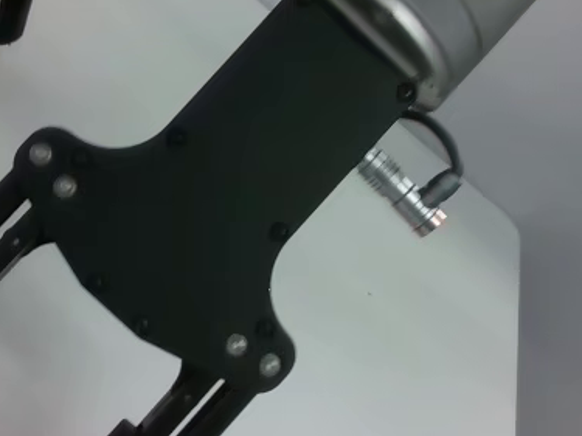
Would you say the surface at [185, 45] sits under 50 cm away from the camera? Answer yes or no. -> no
What's the z-distance of the surface at [376, 314] from the camera, in centimetres? -> 58.1
Depth ordering question: the surface at [509, 56] in front of the surface at [20, 25] relative to the camera? Answer yes or no. -> no
The surface at [185, 45] from the surface at [376, 314], distance, in centimetres? -> 25.4
Estimate depth: the surface at [550, 390]. Report lengths in centimetres. -> 97.5
what depth is the surface at [22, 334] at
Report lengths in centimetres. -> 35.8
What depth does the camera see the surface at [427, 275] at, in centimetres? -> 68.0
